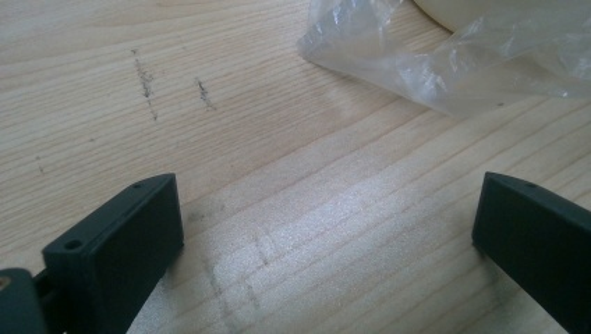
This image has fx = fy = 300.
At what distance from the camera does the spot at pixel column 395, row 166 appear? Use cm.
13.6 cm
The spot at pixel column 205, row 266 vs the spot at pixel column 471, row 99, which is nearer the lens?
the spot at pixel column 205, row 266
Determine whether the spot at pixel column 35, row 220 is positioned farther from the camera than the spot at pixel column 381, row 80.
nope
The spot at pixel column 322, row 66 is how far from the camera? Use cm.
15.8 cm
Is the spot at pixel column 173, row 153 nearer than 20 cm to the camera or not?
yep
Please compute the straight-line distance between the spot at pixel column 395, row 166 and the spot at pixel column 471, row 99. Use cm.
5.3 cm
